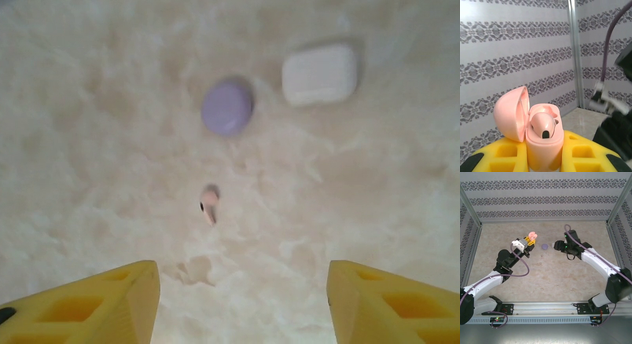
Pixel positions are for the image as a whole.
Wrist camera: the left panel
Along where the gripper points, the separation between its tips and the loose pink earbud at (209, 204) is 17 cm.
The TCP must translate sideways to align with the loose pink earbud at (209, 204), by 3 cm left.
